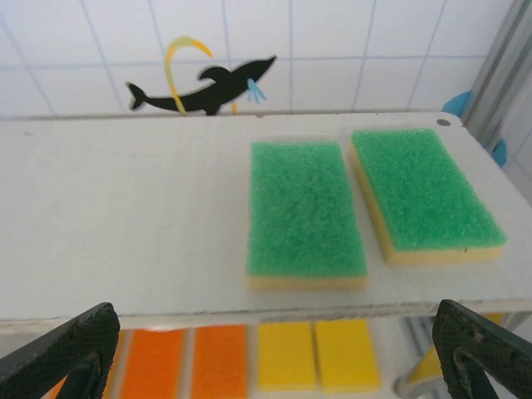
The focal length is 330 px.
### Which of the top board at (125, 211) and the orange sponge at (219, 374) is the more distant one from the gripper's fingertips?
the orange sponge

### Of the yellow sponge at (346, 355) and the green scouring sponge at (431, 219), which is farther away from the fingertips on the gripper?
the yellow sponge

